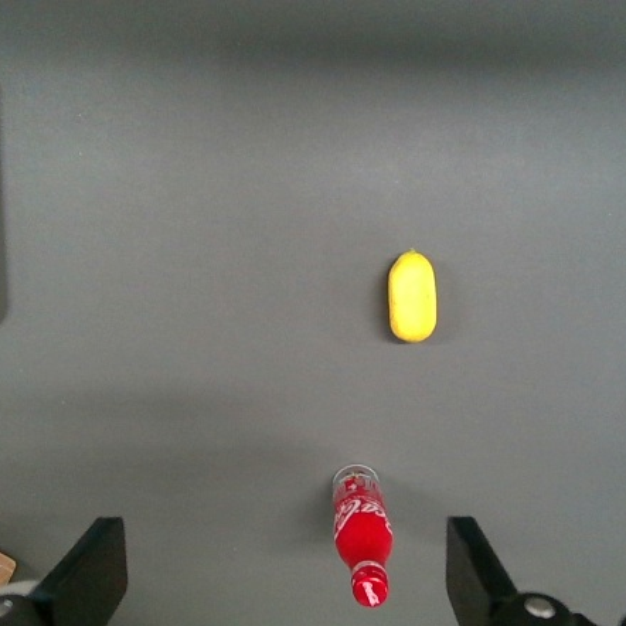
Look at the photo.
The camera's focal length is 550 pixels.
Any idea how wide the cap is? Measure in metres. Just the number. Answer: 0.027
